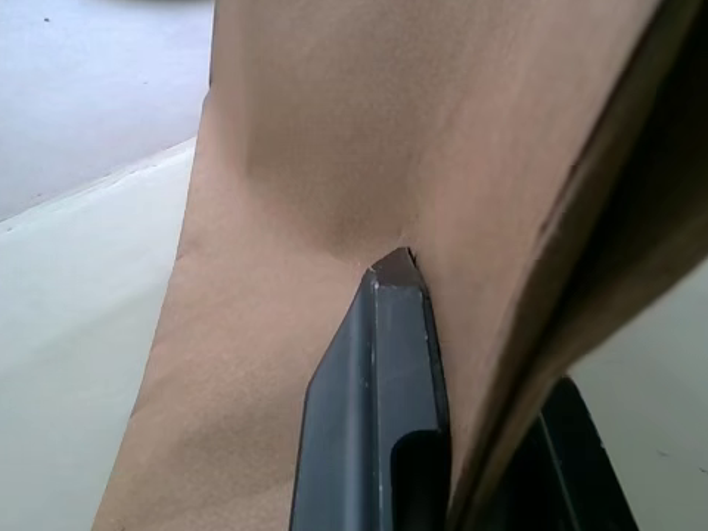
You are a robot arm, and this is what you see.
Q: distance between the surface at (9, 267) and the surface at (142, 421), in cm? ~7.2 cm
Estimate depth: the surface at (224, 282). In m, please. ~0.146 m
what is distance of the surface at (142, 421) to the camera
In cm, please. ~11.8 cm
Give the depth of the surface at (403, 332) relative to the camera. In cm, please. ~7.1 cm
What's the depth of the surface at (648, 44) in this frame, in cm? ~6.1 cm
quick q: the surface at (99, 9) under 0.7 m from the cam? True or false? true
